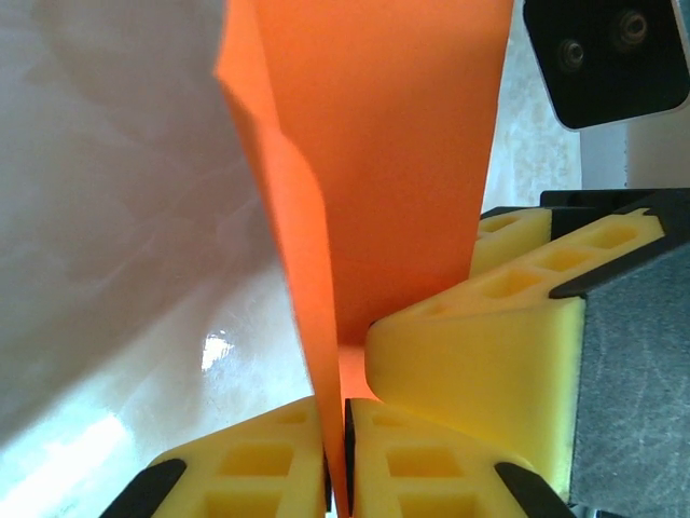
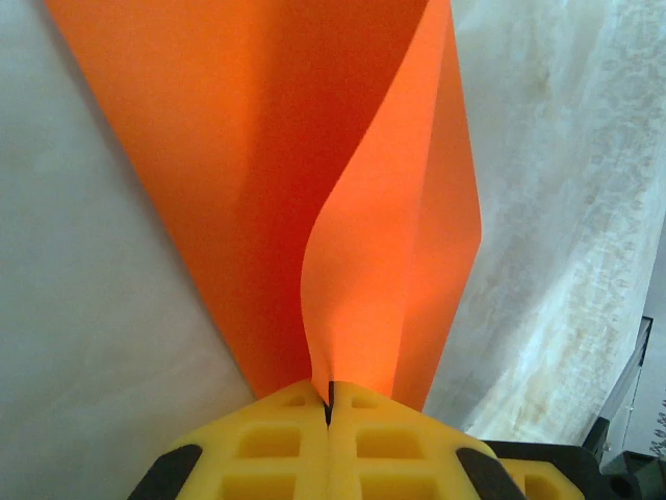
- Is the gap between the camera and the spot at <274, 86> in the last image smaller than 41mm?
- no
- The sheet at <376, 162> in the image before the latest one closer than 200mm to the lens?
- yes
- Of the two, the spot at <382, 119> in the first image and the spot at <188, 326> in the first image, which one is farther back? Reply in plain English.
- Of the spot at <382, 119> in the first image and the spot at <188, 326> in the first image, the more remote from the camera is the spot at <188, 326> in the first image.
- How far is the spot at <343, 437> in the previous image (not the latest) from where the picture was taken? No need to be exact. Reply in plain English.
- The depth of the spot at <343, 437> in the previous image (not the latest) is 69mm.
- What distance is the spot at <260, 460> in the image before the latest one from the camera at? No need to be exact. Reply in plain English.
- In camera coordinates, the spot at <260, 460> in the image before the latest one has a depth of 71mm.
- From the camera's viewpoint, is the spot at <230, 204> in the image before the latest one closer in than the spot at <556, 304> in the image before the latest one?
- no
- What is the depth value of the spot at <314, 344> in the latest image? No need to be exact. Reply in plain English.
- Seen from the camera, the spot at <314, 344> in the latest image lies at a depth of 96mm.
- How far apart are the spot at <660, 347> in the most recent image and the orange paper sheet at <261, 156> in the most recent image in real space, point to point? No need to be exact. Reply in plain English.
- The actual distance between the spot at <660, 347> in the most recent image and the orange paper sheet at <261, 156> in the most recent image is close to 721mm.
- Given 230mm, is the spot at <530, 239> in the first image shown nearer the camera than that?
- yes
